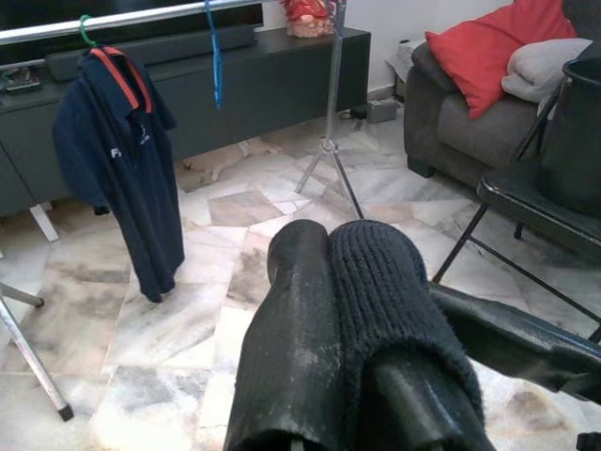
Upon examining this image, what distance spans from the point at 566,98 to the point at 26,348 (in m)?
1.327

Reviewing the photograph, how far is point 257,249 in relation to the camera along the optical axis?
4.411 ft

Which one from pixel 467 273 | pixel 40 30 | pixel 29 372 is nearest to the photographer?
pixel 40 30

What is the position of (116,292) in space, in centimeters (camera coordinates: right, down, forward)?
(-58.3, 21.1, 120.7)

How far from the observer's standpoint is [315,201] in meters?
1.557

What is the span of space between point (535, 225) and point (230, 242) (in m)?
0.945

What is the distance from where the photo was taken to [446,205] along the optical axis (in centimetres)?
150.3

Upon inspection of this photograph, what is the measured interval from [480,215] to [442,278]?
0.242m

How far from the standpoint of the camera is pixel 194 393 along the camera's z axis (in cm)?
93.7

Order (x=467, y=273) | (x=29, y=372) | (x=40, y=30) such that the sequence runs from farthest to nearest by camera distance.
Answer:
(x=467, y=273) > (x=29, y=372) > (x=40, y=30)

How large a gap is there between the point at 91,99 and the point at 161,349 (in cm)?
66.0

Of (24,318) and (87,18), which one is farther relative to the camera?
(24,318)

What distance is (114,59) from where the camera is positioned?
2.472 ft

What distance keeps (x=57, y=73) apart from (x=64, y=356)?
0.884 m

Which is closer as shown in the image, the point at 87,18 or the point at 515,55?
the point at 87,18

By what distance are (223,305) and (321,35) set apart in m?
1.206

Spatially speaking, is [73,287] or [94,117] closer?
[94,117]

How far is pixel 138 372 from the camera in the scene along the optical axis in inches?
38.82

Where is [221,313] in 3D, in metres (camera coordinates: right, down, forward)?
(-0.233, 0.257, 1.128)

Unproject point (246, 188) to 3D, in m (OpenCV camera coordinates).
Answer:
(-0.232, -0.166, 1.656)

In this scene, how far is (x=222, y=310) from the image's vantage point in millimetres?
1135

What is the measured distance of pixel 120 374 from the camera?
98.3cm

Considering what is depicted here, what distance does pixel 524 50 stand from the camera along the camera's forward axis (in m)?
1.203
